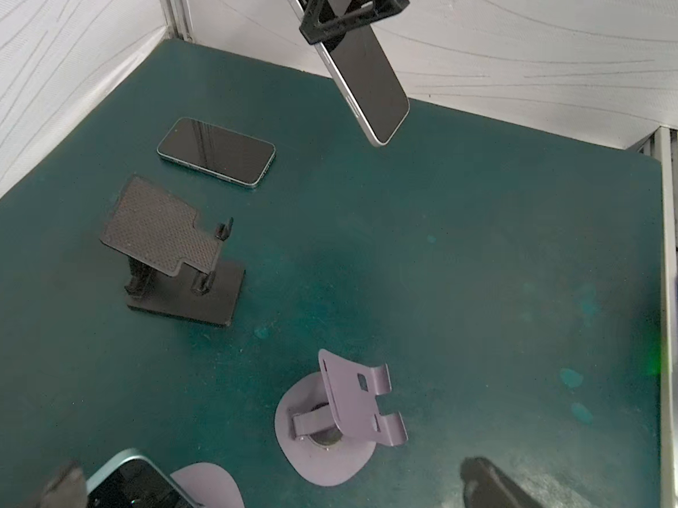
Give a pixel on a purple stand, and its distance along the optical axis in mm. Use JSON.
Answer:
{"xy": [214, 490], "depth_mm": 297}

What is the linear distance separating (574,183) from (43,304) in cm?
61.1

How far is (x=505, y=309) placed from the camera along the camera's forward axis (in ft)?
1.35

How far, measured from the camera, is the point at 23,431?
300mm

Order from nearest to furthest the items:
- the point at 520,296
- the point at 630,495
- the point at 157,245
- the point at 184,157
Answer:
the point at 157,245
the point at 630,495
the point at 520,296
the point at 184,157

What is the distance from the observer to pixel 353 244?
0.44 m

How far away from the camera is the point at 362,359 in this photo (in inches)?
14.59

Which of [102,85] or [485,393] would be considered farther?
[102,85]

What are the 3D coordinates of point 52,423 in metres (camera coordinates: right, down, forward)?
(-0.258, 0.143, 0.307)

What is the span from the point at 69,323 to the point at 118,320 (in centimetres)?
5.1

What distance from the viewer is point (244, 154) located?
484 mm

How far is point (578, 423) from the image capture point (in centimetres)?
36.2

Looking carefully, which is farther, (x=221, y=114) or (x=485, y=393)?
(x=221, y=114)

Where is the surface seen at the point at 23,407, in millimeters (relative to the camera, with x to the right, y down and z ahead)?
(-291, 133, 310)

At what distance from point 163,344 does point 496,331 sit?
32.2 centimetres

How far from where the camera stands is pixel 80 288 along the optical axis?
37.6 centimetres

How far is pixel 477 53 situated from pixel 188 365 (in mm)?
523

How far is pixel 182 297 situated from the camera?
377 mm
